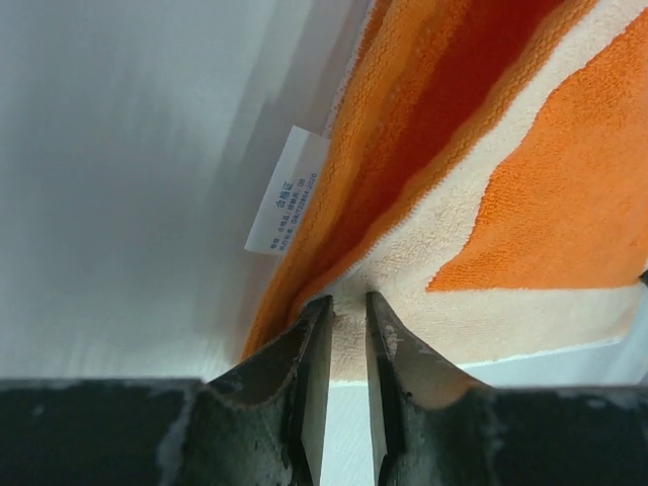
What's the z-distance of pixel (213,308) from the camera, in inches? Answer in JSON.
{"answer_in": 5.2}
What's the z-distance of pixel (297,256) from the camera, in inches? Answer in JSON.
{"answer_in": 5.2}
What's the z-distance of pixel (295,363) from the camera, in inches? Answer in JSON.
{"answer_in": 3.3}
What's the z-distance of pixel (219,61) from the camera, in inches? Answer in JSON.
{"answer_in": 3.9}
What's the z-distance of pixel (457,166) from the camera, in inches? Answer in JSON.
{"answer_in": 5.6}
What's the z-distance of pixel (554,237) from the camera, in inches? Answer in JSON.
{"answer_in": 8.1}
